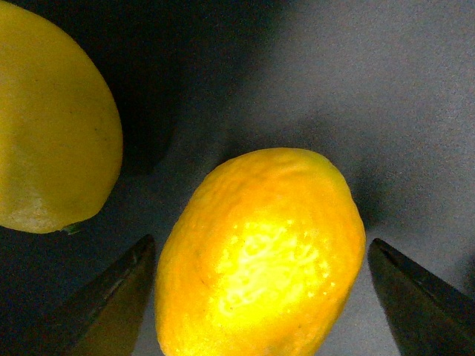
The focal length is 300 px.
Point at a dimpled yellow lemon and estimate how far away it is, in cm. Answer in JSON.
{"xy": [260, 223], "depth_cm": 6.9}
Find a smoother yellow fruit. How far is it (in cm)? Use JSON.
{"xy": [52, 126], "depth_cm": 8.2}
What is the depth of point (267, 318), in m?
0.07
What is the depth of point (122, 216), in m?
0.14
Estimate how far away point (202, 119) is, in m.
0.12
